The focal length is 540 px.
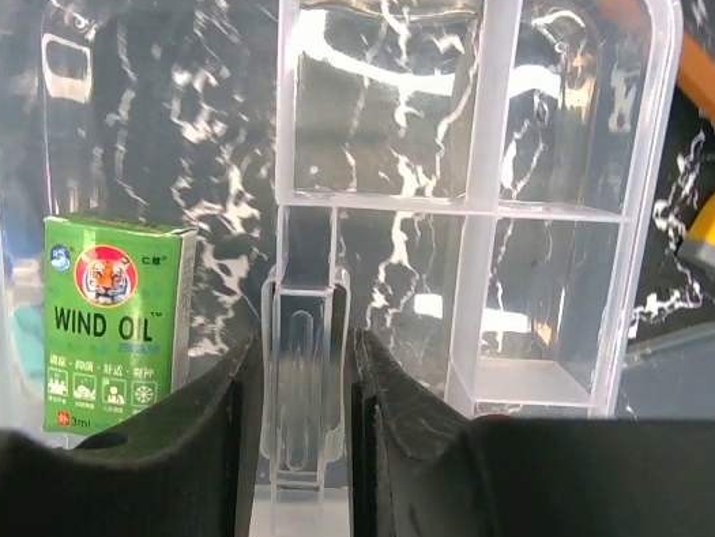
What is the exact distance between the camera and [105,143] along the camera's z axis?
0.987ft

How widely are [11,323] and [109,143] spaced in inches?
7.88

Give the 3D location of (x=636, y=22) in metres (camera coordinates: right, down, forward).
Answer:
(0.062, -0.055, 0.122)

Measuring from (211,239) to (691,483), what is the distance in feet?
0.983

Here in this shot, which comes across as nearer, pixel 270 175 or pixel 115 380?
pixel 115 380

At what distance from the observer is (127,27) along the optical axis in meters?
0.294

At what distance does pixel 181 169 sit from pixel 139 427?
0.252 meters

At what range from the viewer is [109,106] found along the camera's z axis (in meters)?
0.298

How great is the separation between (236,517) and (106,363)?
60mm

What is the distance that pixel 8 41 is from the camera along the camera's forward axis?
0.132 meters

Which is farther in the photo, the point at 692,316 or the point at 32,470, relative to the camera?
the point at 692,316

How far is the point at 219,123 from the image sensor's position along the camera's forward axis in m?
0.304

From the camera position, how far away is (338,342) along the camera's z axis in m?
0.146

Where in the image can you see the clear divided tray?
(485, 206)

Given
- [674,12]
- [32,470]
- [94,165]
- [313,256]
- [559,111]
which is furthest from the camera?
[94,165]

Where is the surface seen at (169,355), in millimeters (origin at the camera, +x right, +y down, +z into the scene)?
(-47, 22, 132)

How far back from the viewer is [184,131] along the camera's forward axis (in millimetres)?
303

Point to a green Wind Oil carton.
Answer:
(117, 322)

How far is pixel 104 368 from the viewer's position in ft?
0.427
